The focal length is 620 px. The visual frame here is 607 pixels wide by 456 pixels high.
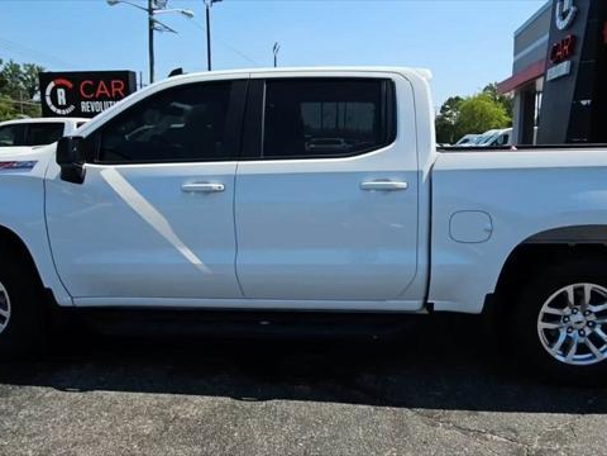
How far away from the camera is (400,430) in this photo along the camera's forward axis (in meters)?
3.41

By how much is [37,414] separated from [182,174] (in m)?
1.65

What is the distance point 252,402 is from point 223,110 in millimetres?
1868

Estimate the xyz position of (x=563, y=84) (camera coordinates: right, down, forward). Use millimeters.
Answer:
(7775, -4297, 18140)

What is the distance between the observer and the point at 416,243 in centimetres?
375

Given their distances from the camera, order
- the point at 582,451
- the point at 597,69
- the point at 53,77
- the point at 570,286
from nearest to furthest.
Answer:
the point at 582,451
the point at 570,286
the point at 597,69
the point at 53,77

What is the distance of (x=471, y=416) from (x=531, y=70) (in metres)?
25.7

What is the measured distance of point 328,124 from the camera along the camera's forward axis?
3.96 meters

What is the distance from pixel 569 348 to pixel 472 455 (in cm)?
117

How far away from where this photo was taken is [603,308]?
3783 millimetres

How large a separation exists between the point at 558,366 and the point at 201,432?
2.23 m

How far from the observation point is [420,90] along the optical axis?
392cm

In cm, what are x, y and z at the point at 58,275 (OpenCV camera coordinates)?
(-162, 31, 419)

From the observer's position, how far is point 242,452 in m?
3.22

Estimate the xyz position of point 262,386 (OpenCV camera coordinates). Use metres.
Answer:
(-0.26, 1.02, 4.00)

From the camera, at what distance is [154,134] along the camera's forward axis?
4.14 m

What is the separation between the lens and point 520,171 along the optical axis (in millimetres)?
3607

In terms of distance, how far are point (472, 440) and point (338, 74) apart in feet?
7.75

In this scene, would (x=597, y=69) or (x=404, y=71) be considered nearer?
(x=404, y=71)

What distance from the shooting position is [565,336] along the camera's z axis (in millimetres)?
3864

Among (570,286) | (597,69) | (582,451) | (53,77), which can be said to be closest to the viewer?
(582,451)

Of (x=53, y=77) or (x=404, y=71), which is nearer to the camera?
(x=404, y=71)

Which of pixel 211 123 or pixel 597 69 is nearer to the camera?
pixel 211 123
